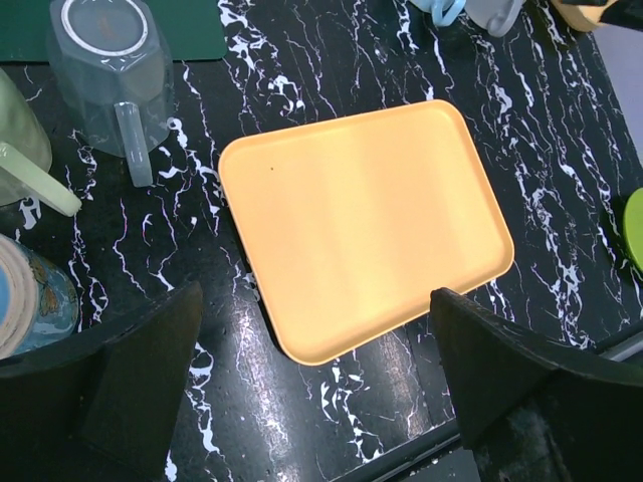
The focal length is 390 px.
The yellow tray at (x=367, y=211) is placed, relative to the pale green mug, to the right in this shot.
depth from camera, the pale green mug vs the yellow tray at (x=367, y=211): closer
